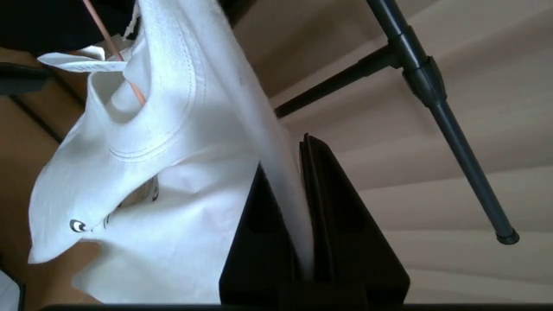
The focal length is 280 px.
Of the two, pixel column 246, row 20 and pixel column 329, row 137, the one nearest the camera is pixel column 246, row 20.
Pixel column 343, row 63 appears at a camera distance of 0.616 m.
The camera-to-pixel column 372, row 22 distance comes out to 0.525 m.
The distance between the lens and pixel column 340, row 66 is 0.624 m.
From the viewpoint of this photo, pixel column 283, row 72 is 0.748 m away.
